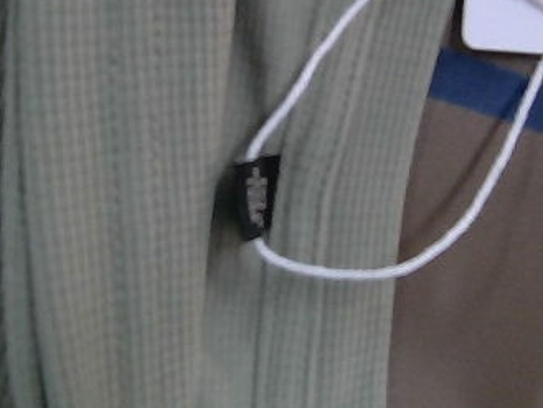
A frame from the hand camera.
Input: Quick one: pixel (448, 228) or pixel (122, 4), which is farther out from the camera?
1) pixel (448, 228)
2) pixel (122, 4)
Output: 1) pixel (448, 228)
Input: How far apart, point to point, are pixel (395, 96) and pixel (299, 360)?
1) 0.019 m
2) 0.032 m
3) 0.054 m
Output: 3) 0.054 m
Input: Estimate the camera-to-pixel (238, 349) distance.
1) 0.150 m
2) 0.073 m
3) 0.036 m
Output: 1) 0.150 m
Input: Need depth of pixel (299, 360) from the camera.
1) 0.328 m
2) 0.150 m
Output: 2) 0.150 m
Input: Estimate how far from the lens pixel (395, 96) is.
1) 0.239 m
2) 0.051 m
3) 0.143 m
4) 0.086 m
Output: 3) 0.143 m
